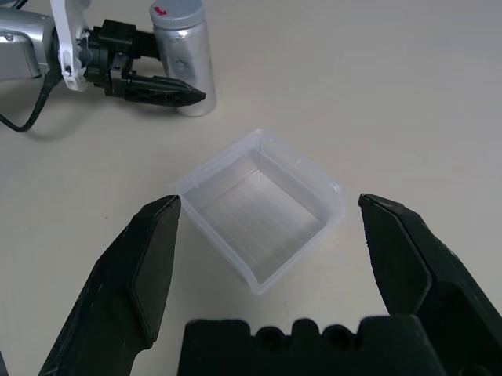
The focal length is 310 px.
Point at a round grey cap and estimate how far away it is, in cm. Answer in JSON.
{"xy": [168, 13], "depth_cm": 29.1}
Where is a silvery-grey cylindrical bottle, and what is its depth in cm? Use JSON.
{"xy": [180, 27], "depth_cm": 29.8}
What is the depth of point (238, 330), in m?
0.060
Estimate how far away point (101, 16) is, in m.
0.576
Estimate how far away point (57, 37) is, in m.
0.293
